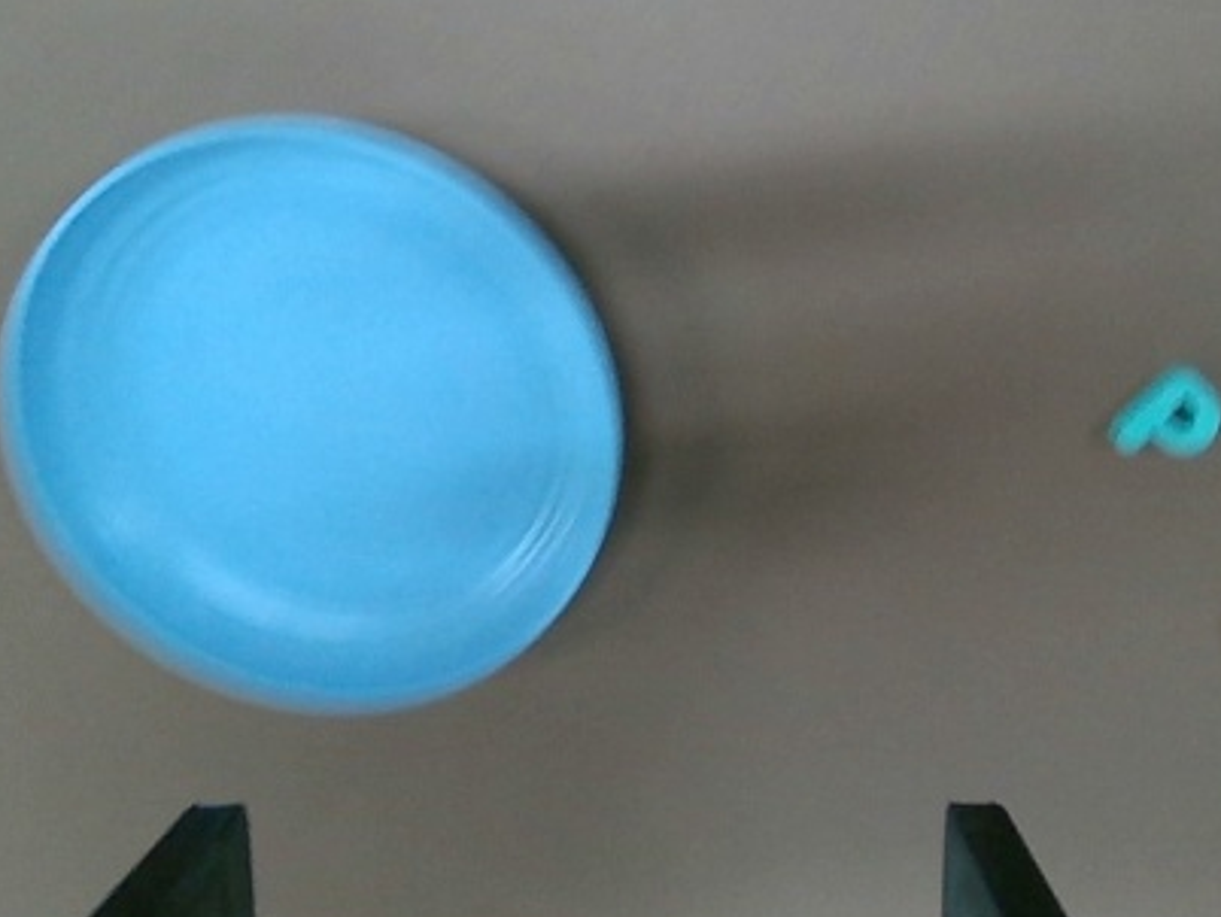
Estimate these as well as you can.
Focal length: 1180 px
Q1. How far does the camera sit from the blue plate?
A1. Roughly 394 mm.

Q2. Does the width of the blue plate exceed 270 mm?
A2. No.

